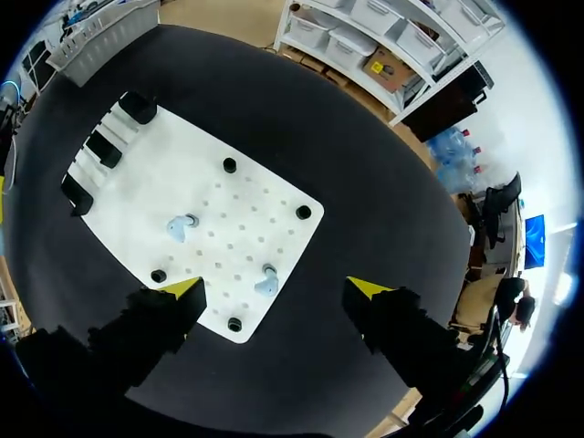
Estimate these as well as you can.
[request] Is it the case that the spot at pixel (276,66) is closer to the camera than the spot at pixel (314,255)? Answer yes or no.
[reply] no
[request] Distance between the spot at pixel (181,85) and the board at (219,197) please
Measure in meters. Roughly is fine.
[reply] 0.17 meters
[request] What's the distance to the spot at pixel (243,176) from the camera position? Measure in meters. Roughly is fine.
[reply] 0.17 meters
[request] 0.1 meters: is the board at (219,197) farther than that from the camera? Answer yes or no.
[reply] yes
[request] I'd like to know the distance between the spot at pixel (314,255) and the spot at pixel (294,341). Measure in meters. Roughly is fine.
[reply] 0.09 meters
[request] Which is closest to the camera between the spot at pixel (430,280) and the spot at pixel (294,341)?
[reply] the spot at pixel (294,341)
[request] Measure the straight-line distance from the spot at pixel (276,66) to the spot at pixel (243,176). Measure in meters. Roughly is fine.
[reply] 0.18 meters
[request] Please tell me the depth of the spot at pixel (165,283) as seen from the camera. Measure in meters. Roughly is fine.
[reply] 0.14 meters
